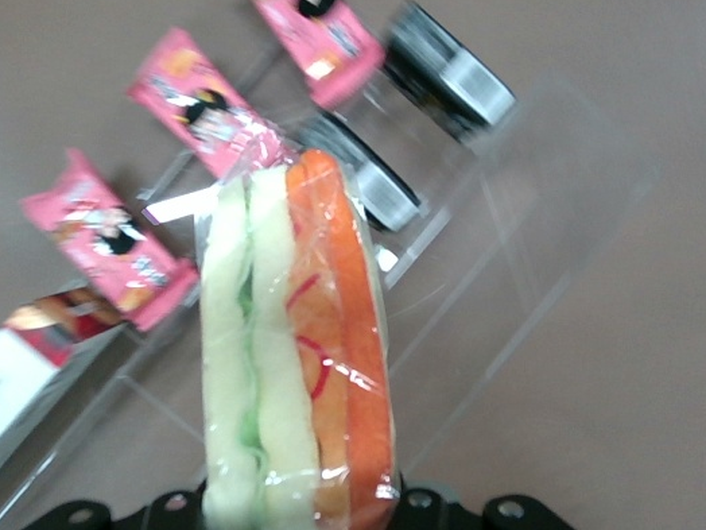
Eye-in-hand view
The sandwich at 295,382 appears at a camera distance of 0.119 m.
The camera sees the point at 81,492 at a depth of 0.406 m.
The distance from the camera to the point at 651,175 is 0.420 m.
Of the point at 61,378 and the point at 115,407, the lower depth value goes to the point at 61,378.
